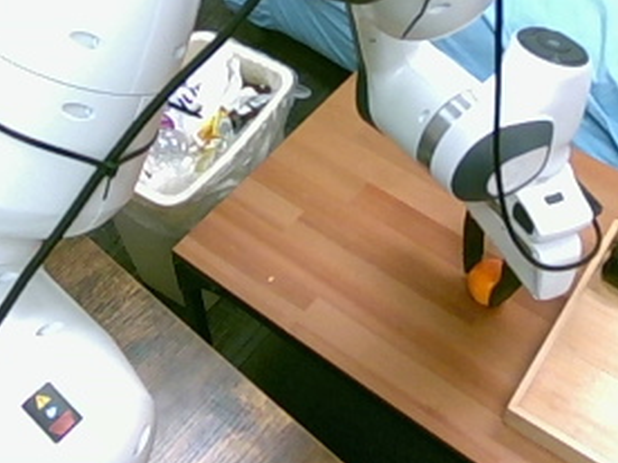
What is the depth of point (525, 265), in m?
0.891
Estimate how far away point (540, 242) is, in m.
0.847
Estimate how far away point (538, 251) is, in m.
0.849
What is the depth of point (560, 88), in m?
0.781
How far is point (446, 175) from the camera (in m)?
0.777
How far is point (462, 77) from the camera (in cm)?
80.4
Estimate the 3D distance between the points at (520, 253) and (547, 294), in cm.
4.8
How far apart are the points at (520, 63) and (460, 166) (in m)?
0.108
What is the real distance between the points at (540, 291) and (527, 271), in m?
0.027
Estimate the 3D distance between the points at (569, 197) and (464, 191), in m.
0.143
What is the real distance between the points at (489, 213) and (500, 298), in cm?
10.2
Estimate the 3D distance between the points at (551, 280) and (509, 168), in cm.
16.4
